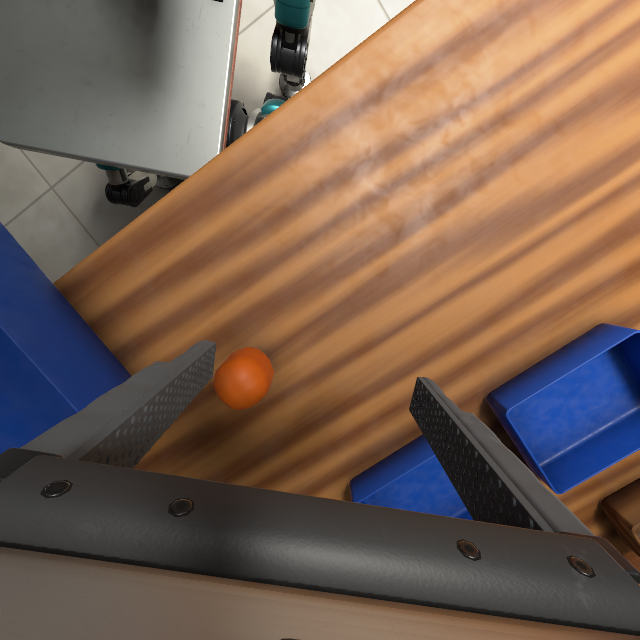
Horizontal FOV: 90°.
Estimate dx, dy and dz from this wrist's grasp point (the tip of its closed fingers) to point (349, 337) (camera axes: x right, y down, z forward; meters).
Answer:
(0.041, -0.014, 0.205)

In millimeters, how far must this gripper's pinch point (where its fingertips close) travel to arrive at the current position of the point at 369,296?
217

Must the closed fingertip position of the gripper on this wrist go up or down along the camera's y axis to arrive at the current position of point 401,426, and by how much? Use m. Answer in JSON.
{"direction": "down", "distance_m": 0.108}

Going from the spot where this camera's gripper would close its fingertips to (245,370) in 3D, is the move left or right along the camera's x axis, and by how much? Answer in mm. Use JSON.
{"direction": "left", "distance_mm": 75}

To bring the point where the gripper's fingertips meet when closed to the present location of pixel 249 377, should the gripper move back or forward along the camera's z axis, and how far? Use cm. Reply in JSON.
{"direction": "forward", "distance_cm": 13.0}

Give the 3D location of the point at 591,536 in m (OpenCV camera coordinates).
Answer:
(0.075, 0.060, 0.088)

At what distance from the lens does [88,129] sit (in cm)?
48.5

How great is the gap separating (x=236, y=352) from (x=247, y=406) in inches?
2.56

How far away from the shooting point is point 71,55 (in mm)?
467

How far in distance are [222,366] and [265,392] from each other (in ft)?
0.18

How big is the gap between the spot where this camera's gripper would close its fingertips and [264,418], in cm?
25.5

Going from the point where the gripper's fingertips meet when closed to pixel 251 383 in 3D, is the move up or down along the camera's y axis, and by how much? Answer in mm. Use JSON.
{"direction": "down", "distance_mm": 30}

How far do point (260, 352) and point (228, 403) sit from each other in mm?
71

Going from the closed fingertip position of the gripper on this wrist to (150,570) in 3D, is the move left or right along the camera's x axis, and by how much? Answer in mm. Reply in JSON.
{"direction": "left", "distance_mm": 24}

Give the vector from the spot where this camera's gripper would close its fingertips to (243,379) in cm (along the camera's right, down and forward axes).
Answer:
(-7.7, 2.6, 12.8)

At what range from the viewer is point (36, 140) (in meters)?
0.49

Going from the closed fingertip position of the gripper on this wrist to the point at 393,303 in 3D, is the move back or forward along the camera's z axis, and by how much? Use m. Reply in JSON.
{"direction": "forward", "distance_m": 0.198}

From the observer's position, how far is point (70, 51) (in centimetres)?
46.6

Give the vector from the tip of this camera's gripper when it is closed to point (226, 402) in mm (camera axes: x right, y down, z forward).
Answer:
(-97, 52, 136)

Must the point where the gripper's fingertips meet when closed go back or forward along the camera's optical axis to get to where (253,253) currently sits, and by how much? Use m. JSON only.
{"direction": "forward", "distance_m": 0.185}
